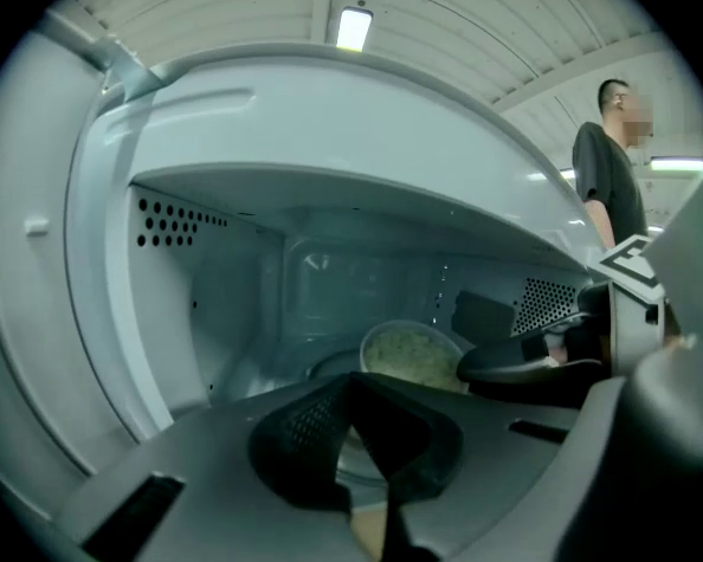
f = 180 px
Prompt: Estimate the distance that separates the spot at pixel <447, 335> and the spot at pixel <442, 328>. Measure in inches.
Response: 0.8 inches

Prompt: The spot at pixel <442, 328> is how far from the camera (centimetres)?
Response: 30.2 centimetres

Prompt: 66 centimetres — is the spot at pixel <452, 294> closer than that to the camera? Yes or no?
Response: yes

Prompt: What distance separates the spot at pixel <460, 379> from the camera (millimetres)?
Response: 125 millimetres

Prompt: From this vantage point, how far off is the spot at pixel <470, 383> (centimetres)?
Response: 11.9 centimetres

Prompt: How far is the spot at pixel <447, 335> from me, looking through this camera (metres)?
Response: 0.286 metres

